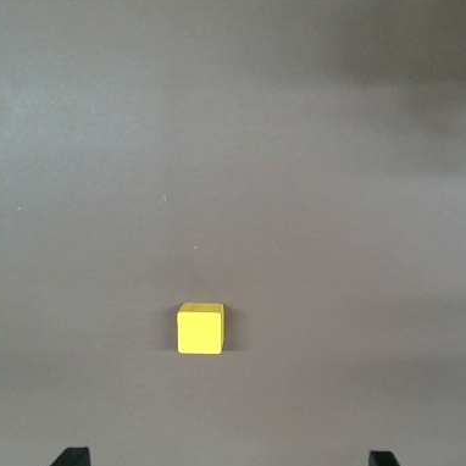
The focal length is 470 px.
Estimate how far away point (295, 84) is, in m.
0.532
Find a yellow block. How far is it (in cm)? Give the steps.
Position in the image: (199, 329)
Edges: (177, 328), (225, 328)
Apparent size = 225 - 177 = 48 px
Physical size ≈ 5.4 cm
Distance = focal length × physical size / apparent size = 470 × 5.4 / 48 = 52.9 cm
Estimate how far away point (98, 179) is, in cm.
55.1
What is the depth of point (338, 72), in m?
0.530
